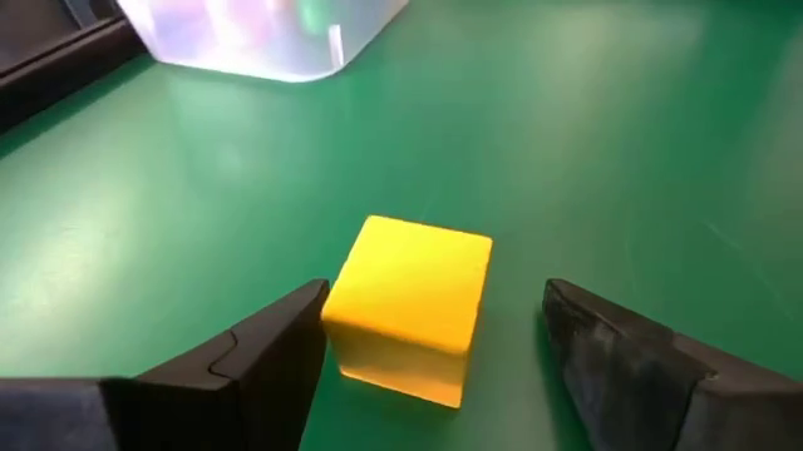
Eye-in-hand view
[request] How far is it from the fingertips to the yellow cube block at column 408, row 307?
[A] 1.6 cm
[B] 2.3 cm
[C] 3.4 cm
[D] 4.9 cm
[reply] C
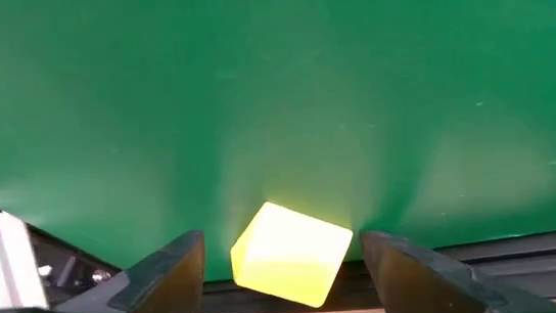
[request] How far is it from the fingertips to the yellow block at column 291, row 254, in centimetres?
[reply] 0.8 cm
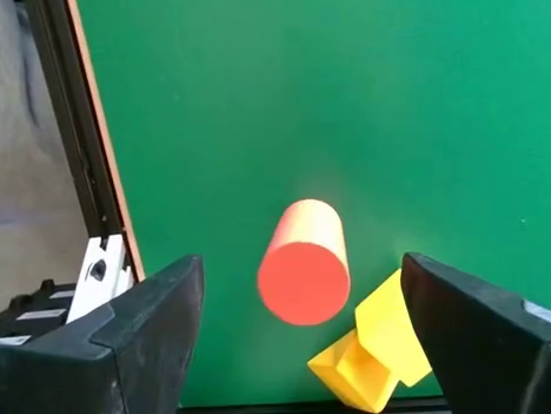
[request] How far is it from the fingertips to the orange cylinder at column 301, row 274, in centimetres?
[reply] 1.6 cm
